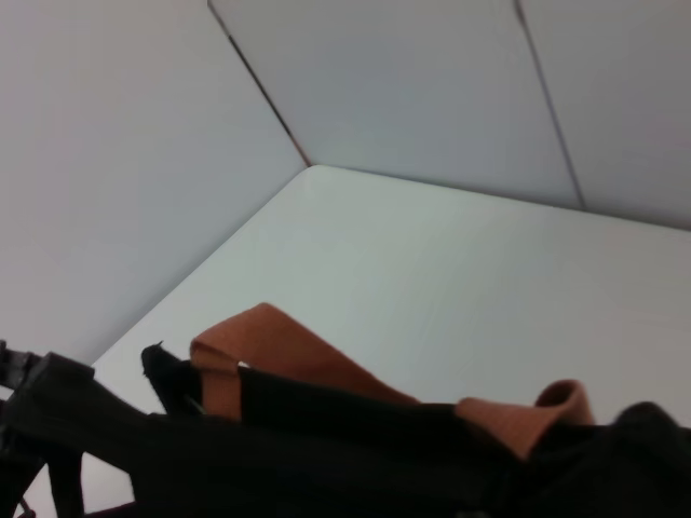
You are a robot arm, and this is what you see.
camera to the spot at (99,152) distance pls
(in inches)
27.0 inches
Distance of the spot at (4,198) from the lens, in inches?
25.3 inches
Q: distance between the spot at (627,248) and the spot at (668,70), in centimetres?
14.5 centimetres
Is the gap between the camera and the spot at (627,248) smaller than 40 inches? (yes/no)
yes
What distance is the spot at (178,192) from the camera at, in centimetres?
75.2 centimetres
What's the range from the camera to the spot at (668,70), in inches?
15.8 inches
